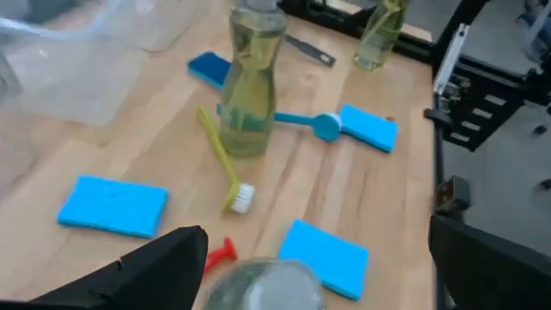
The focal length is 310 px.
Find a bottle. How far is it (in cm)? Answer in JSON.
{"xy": [257, 19], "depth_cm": 30.4}
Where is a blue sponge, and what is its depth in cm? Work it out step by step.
Location: (111, 205)
Edge pixels: (68, 198), (161, 213)
Size in pixels = sqrt((161 - 68)^2 + (213 - 198)^2) = 94 px
Physical size: about 10.2 cm
Distance = focal length * physical size / size in pixels = 310 * 10.2 / 94 = 33.6 cm
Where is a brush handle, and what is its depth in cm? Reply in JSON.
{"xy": [211, 130], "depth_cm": 45.3}
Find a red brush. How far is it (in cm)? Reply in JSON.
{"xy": [225, 253], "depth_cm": 34.1}
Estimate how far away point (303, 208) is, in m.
0.42
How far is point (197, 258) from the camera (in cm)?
9.7
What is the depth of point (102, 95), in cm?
46.3
